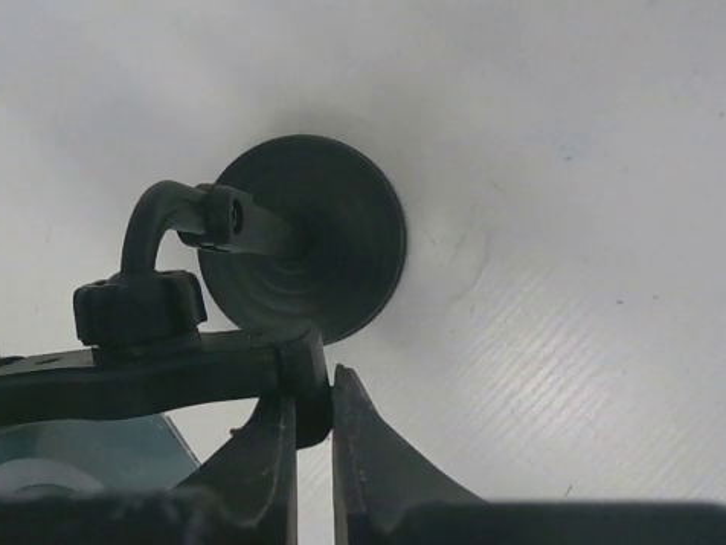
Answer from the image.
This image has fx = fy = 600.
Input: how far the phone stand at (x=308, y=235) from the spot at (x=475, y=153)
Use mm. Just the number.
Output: 97
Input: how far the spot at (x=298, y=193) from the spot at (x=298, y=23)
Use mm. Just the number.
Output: 95
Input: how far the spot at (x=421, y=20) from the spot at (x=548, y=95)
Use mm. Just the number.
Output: 77
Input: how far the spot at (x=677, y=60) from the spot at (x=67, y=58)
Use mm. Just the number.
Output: 335
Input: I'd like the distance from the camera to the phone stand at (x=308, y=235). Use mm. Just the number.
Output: 318
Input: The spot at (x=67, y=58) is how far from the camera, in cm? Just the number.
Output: 35.3
